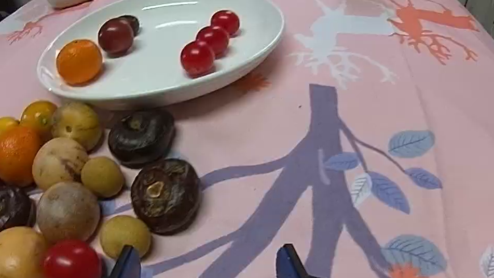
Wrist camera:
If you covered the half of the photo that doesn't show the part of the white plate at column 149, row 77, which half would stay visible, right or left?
left
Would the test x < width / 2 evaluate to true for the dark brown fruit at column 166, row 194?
yes
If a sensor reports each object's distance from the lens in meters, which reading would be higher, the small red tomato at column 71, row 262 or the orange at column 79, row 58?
the orange
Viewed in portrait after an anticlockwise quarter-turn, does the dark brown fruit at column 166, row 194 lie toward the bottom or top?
bottom
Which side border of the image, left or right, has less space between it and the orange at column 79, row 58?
left
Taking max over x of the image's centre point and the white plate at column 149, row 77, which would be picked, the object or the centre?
the centre
